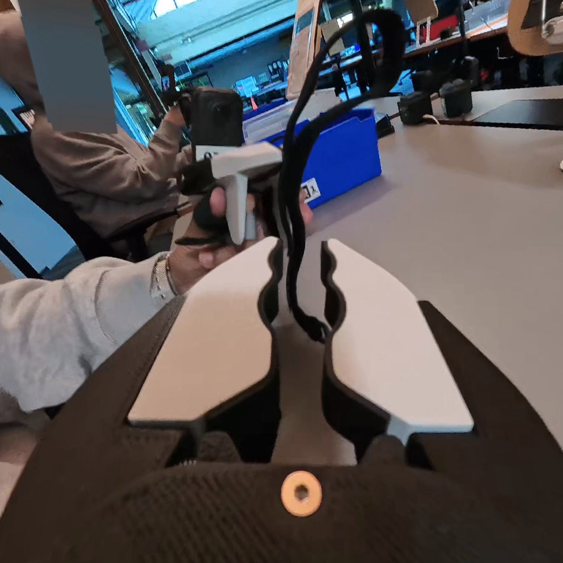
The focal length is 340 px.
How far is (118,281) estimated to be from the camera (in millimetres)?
351

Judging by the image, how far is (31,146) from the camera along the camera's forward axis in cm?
106.8

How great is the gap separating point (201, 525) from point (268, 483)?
10 mm

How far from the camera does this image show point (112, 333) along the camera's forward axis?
1.156ft

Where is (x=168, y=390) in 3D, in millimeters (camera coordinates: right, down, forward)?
(-23, 22, 73)

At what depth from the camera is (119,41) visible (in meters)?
4.94

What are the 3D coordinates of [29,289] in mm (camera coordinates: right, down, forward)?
(-270, 7, 387)

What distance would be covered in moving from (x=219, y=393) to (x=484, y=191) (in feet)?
1.32

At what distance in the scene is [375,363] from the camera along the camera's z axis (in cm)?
7.7

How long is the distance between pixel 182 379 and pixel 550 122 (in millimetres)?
601

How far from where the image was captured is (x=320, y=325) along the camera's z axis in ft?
0.75

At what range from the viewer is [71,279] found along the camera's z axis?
0.37 meters

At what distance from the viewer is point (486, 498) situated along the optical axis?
0.05 m

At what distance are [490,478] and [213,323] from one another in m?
0.07

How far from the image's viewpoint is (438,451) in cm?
6.0

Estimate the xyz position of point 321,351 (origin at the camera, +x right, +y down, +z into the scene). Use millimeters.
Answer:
(34, 56, 272)
